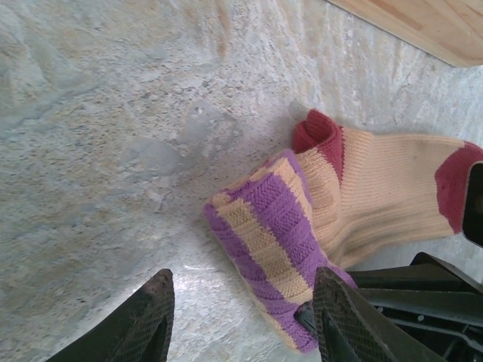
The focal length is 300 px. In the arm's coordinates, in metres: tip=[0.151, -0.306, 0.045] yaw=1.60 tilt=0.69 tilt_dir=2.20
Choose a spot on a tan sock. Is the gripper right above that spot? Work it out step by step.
Tan sock: pixel (389, 188)
Spot straight below the gripper: (192, 250)
Gap right in the image: about 0.129 m
Gap up in the image: about 0.017 m
Image right, in the arm's axes = (cos(yaw), sin(yaw)) = (cos(1.60), sin(1.60)) = (-0.029, 1.000)
Image up, in the arm's axes = (-sin(yaw), cos(yaw)) = (-1.000, -0.029)
Move = gap right * image right + gap up * image up = 0.129 * (-0.029, 1.000) + 0.017 * (-1.000, -0.029) = (-0.021, 0.129) m
Target = tip + move = (0.151, -0.306) + (-0.021, 0.129) = (0.130, -0.177) m
Distance to move = sqrt((-0.021)^2 + 0.129^2) = 0.131 m
Lined up (within 0.02 m)? 0.131 >= 0.02, so no
